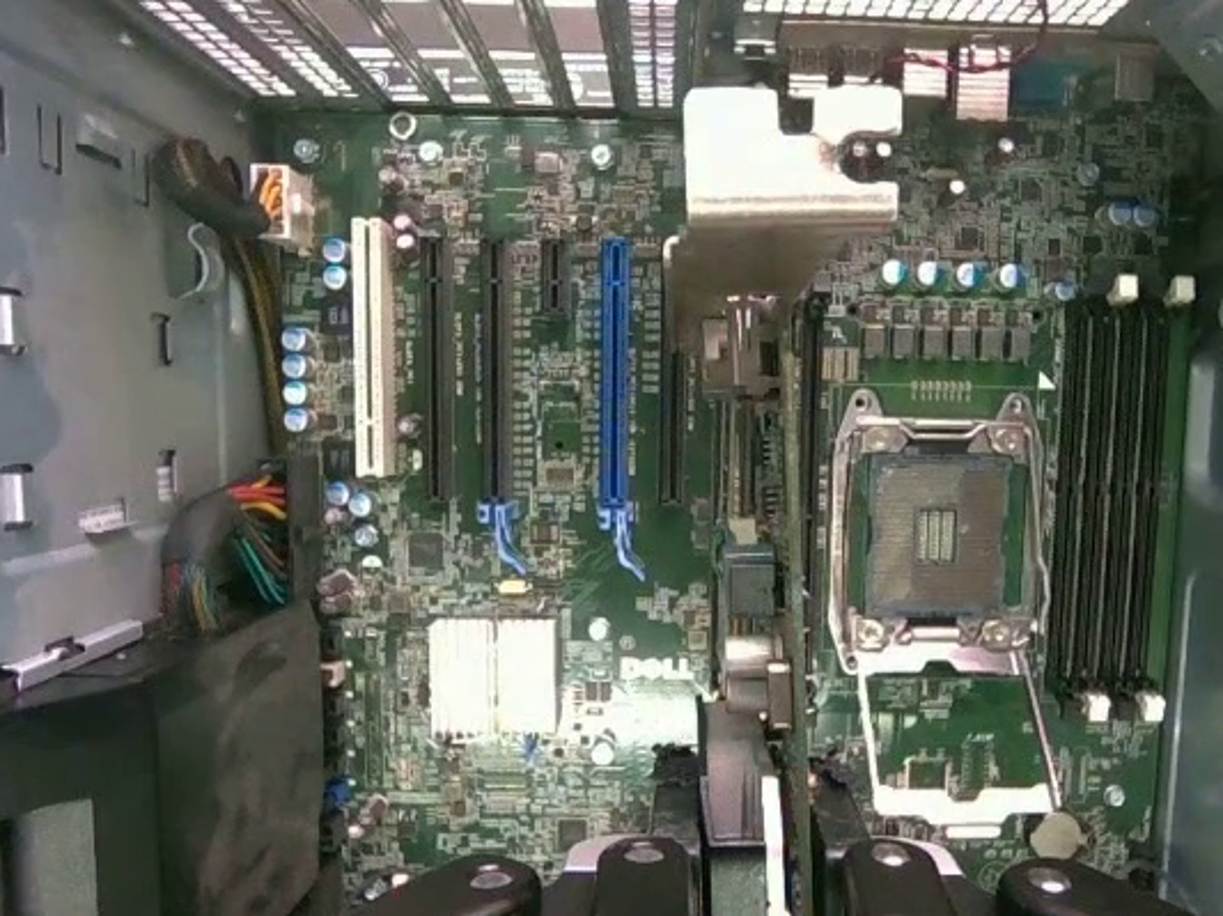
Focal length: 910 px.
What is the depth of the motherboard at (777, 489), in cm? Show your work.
Physical size ~ 30.4 cm
Endpoints: (330, 508), (1178, 473)
Apparent size = sqrt((1178 - 330)**2 + (508 - 473)**2) = 849 px
Distance from the camera = focal length * physical size / apparent size = 910 * 30.4 / 849 = 32.6 cm
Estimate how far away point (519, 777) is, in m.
0.331
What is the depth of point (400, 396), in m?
0.315
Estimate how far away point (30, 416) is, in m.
0.202
